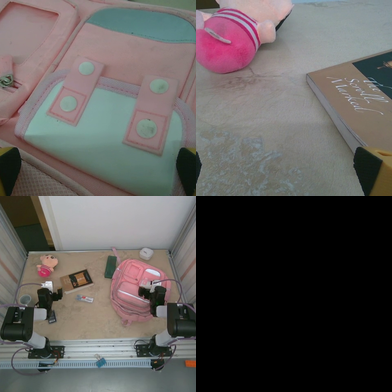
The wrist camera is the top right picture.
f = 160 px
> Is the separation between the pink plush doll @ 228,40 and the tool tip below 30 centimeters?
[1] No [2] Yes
[2]
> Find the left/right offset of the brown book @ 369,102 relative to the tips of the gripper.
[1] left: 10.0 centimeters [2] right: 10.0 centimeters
[2]
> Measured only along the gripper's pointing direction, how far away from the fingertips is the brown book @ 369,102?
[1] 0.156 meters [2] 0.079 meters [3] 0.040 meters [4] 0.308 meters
[2]
